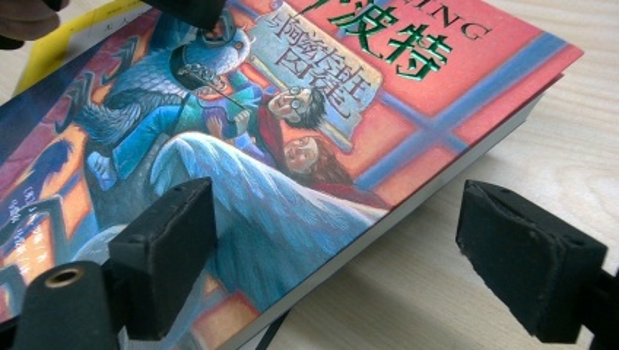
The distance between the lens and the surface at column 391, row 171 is 110 mm.
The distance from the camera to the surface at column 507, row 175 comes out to 155 mm.
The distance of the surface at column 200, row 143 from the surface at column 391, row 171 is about 72 mm.
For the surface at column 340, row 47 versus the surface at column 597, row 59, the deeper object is the surface at column 597, row 59.
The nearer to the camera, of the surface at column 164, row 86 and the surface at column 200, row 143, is the surface at column 200, row 143.
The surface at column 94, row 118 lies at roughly 156 mm from the camera.
